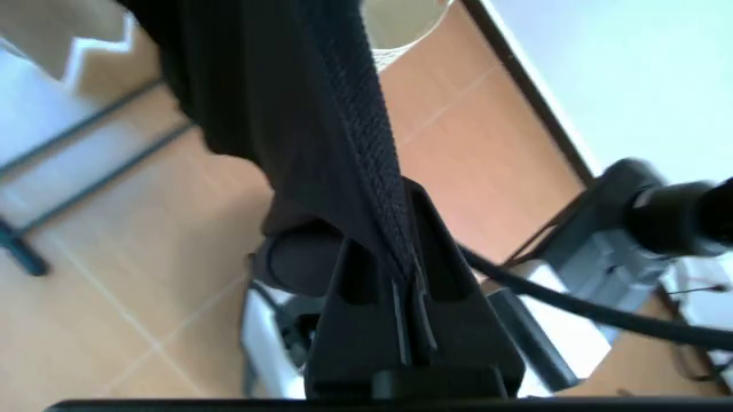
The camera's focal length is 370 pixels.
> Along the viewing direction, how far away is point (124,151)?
43.5 in
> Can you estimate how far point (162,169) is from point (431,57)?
40.8 in
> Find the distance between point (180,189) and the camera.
45.0 in
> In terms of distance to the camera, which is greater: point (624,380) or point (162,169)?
point (624,380)
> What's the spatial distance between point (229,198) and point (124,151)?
12.9 in
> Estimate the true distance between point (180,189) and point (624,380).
78.2 in
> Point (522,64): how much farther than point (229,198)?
11.6 in
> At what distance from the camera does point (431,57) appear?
57.1 in
